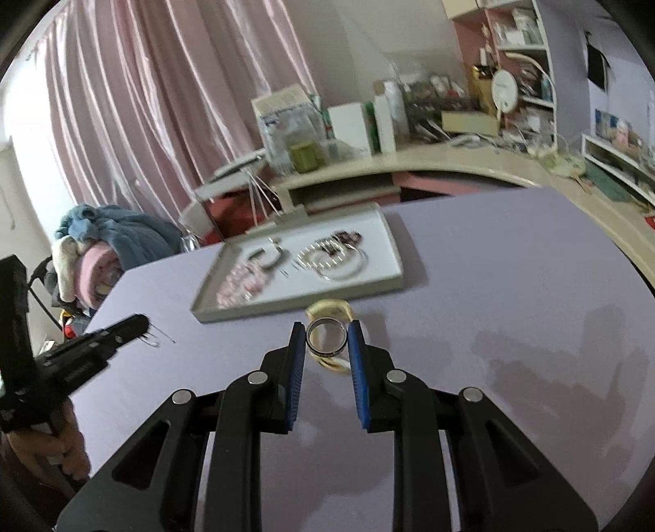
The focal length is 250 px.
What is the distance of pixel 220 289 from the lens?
1.255 ft

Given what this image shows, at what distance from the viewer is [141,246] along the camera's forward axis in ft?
3.042

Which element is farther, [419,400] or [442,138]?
[442,138]

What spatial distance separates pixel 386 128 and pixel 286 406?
83.1 cm

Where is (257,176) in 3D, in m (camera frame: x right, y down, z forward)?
(-0.207, -0.268, 0.703)

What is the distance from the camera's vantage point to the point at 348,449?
0.558ft

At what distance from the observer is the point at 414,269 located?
1.032 ft

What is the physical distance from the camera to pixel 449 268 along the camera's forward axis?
0.296 m

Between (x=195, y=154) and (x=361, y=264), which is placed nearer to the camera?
(x=361, y=264)

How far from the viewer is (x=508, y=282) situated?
0.817 ft

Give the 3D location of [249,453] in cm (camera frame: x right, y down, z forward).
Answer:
(-1.9, 4.5, 4.6)

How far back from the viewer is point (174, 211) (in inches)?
44.16

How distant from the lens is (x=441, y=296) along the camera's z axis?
268 mm

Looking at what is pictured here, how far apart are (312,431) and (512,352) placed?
204mm

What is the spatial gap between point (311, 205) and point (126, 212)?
1.015 meters

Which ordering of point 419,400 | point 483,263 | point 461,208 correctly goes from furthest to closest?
point 461,208, point 483,263, point 419,400

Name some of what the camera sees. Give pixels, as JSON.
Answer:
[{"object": "silver ring", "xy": [326, 337]}, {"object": "tray", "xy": [300, 287]}]

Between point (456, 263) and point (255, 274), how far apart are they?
0.299 metres
